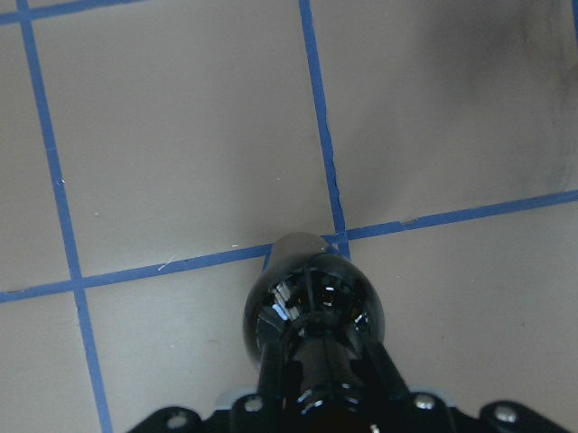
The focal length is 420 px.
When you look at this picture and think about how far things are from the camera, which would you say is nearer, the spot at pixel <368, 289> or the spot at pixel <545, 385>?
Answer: the spot at pixel <368, 289>
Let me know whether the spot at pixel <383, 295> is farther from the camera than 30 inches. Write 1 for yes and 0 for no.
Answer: 0
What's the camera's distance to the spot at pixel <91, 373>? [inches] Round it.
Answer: ~15 inches
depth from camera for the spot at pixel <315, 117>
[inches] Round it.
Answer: ~15 inches
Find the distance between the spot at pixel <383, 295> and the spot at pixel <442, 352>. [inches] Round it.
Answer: ~3 inches
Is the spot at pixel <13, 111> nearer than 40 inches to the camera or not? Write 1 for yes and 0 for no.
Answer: 1
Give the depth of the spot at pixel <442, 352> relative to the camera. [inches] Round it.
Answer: ~15 inches
